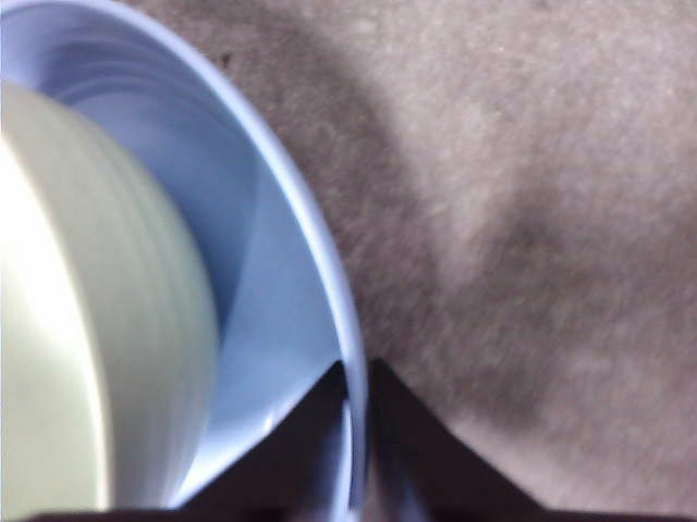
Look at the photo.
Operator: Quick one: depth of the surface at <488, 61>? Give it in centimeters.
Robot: The surface at <488, 61> sits 9.7 cm from the camera.
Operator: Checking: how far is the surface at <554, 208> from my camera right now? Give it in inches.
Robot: The distance between the lens and the surface at <554, 208> is 3.8 in.
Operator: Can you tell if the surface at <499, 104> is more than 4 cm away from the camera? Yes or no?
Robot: Yes.
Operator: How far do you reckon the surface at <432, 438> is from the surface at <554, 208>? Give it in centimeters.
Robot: The surface at <432, 438> and the surface at <554, 208> sit about 4.9 cm from each other.
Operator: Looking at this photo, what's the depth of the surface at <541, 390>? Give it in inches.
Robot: From the lens, the surface at <541, 390> is about 4.1 in away.
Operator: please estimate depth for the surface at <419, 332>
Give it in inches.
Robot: From the lens, the surface at <419, 332> is about 4.5 in away.
